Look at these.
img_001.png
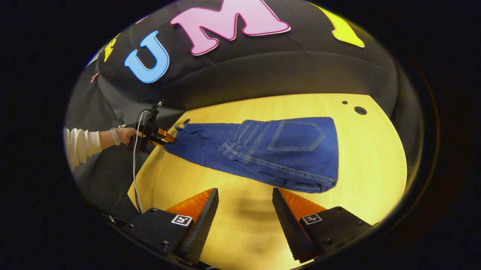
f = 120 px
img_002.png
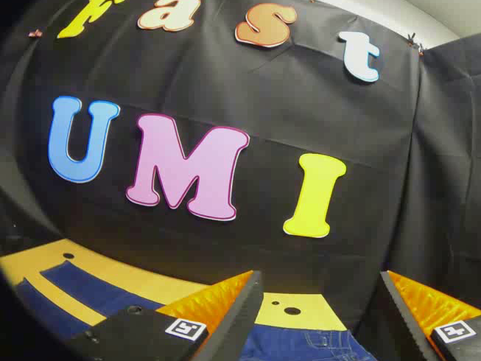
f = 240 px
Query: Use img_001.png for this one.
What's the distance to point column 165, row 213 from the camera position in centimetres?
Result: Approximately 6.3 cm.
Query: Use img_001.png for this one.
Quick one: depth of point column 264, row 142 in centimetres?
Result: Approximately 29.0 cm.
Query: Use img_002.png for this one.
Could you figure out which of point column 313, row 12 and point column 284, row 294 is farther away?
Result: Point column 313, row 12.
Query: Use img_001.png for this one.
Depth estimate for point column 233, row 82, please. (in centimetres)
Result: Approximately 41.3 cm.
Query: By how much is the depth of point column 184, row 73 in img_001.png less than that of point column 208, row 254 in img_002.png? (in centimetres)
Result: 41.6 cm.
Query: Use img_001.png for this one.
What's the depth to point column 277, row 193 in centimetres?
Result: Approximately 12.3 cm.
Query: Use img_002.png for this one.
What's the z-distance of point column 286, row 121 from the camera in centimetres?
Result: Approximately 81.7 cm.
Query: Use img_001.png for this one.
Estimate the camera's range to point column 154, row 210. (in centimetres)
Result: Approximately 6.2 cm.
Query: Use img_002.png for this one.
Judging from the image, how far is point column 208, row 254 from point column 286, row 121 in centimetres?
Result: Approximately 60.9 cm.
